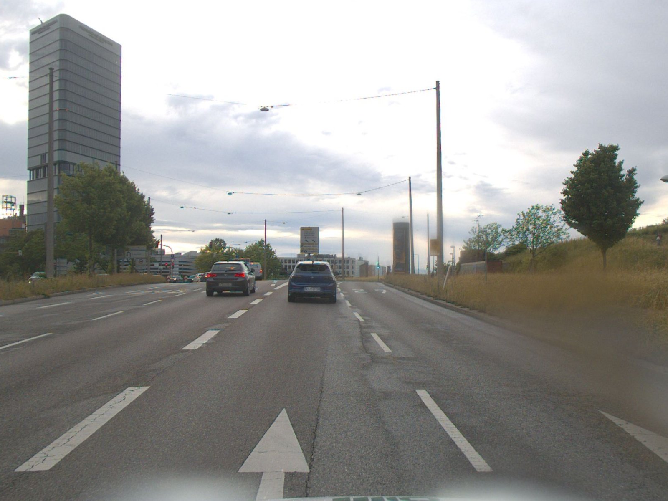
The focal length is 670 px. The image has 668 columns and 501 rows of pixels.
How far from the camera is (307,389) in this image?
7.53 metres

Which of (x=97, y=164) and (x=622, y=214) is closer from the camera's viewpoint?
(x=622, y=214)

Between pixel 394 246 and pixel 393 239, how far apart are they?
0.58 m

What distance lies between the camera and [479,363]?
942 cm

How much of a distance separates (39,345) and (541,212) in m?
41.3

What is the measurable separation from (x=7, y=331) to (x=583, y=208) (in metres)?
29.2

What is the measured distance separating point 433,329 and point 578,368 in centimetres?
500

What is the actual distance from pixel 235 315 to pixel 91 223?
36.1m

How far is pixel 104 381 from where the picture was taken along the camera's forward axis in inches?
314

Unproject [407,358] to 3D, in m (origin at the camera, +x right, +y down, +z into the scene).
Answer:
(1.06, 1.49, 9.73)

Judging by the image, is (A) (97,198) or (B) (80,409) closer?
(B) (80,409)

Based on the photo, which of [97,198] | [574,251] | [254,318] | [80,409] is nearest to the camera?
[80,409]

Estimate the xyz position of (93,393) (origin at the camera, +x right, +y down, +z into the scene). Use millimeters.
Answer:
(-2599, 1478, 7369)

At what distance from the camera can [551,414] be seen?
624 centimetres

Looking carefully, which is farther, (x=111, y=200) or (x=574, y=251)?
(x=574, y=251)

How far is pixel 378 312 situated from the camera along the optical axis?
1892 cm

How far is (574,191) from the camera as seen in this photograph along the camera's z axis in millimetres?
35283

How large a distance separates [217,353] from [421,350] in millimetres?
3174

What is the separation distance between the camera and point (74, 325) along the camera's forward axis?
14918 mm

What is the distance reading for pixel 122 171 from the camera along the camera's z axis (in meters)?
60.7

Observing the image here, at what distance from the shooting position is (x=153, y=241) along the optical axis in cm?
7399

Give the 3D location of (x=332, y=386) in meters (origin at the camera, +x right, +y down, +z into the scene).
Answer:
(-0.01, 1.48, 7.69)

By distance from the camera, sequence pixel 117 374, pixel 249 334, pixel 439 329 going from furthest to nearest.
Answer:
pixel 439 329 → pixel 249 334 → pixel 117 374
